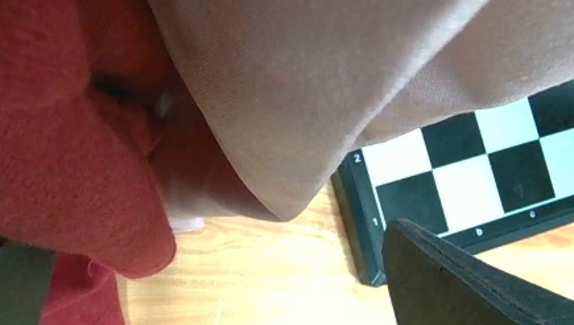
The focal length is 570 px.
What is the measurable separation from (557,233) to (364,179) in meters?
0.12

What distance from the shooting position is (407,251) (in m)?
0.13

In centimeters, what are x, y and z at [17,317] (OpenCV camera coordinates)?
(-5.9, 3.4, 11.8)

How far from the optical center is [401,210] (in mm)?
287

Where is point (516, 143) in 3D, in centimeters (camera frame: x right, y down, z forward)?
(11.6, -1.0, 30.7)

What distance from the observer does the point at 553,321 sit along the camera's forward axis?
3.38 inches

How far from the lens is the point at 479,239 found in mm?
297

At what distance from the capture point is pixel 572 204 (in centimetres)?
31.4

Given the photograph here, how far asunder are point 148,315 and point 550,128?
0.23 metres

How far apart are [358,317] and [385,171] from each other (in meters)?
0.07

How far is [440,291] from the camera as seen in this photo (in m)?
0.12

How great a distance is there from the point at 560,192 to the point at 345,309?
0.419 feet

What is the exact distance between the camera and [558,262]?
1.076 feet

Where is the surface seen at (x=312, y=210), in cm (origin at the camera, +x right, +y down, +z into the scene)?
(1.2, 2.4, 29.0)

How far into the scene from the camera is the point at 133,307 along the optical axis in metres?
0.26

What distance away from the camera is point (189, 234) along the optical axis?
0.893ft

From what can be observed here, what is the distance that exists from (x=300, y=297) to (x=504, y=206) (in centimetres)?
11.4
